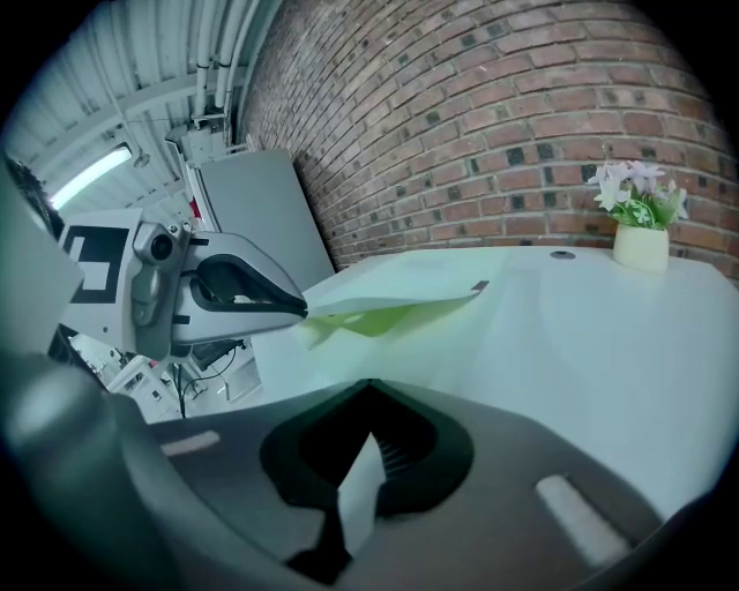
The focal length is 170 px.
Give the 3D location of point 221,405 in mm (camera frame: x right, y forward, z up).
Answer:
(-1377, 1181, -1047)

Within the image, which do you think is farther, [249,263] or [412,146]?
[412,146]

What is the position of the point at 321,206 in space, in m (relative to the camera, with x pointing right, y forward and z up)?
(-0.275, 0.965, 0.537)

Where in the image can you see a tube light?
[89, 176]

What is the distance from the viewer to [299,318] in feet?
0.429

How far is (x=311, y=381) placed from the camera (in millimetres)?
205

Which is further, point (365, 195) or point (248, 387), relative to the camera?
point (248, 387)

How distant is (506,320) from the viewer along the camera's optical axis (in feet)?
0.628

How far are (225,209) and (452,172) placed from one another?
3.173 ft

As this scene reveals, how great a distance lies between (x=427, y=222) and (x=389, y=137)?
0.330 m

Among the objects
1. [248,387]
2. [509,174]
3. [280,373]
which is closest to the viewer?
[280,373]

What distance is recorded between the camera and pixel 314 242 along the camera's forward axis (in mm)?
987

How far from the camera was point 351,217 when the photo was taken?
83.4 cm

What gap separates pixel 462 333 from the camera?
0.205m

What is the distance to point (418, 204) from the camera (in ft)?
1.827

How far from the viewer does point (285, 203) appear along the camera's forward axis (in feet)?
2.791

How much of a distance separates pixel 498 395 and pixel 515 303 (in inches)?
6.12

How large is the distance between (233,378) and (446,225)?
7.380 feet
